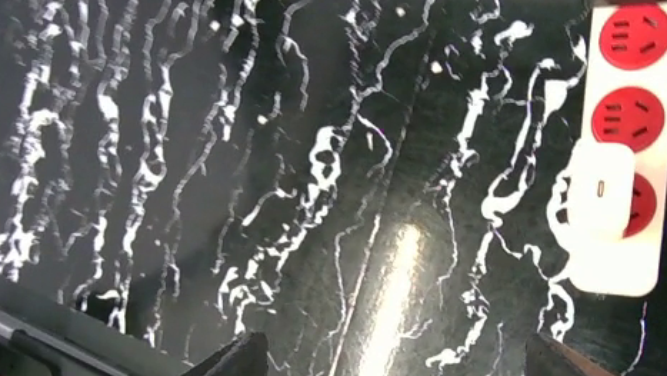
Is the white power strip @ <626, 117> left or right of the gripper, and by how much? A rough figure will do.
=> 5 in to the right.
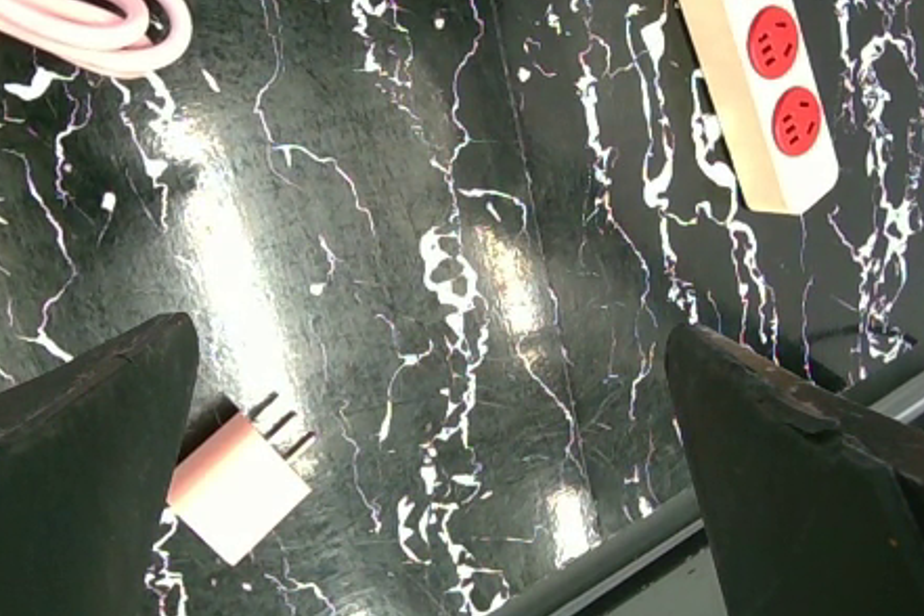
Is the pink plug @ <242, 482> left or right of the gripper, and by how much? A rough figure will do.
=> 3 in to the left.
